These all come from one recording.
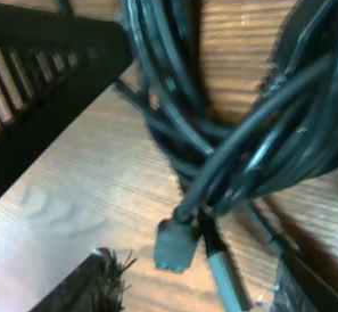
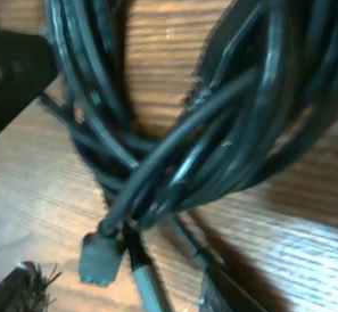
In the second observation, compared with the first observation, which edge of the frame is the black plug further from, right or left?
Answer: right
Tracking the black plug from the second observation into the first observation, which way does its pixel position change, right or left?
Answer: right
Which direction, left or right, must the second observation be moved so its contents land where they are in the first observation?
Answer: right
